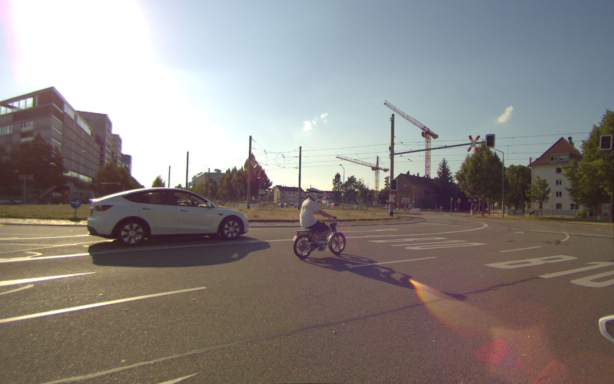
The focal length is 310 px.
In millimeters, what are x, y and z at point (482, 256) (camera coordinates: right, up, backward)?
(4652, -1594, -8462)

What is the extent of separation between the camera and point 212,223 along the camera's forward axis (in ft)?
33.3

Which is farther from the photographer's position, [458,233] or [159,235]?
[458,233]

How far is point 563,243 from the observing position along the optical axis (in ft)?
39.4

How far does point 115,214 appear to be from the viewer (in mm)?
8402

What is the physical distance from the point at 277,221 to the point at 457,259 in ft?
33.4

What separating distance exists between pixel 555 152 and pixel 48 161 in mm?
106698

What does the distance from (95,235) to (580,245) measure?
15.8 metres

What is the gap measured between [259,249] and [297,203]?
2.18 m

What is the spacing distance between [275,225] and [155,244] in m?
6.83

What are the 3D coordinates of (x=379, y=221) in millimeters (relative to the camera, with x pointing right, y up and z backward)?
(4346, -1625, -19557)

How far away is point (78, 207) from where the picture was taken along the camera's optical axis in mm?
7975

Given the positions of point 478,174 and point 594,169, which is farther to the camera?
point 478,174

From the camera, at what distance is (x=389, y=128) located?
90.1 feet

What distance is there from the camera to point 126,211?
8.60 metres

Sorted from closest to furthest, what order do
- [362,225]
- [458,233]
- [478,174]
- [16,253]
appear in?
1. [16,253]
2. [458,233]
3. [362,225]
4. [478,174]

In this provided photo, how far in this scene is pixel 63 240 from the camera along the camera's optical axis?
30.3 feet

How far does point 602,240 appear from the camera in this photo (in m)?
13.7

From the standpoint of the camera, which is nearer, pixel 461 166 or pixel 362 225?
pixel 362 225

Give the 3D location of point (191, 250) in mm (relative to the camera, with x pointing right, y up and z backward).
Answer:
(-3097, -1419, -8244)

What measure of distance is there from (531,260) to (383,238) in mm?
4702

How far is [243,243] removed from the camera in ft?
31.7

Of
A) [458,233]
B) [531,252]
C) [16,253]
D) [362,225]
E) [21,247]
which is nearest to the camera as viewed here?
[16,253]
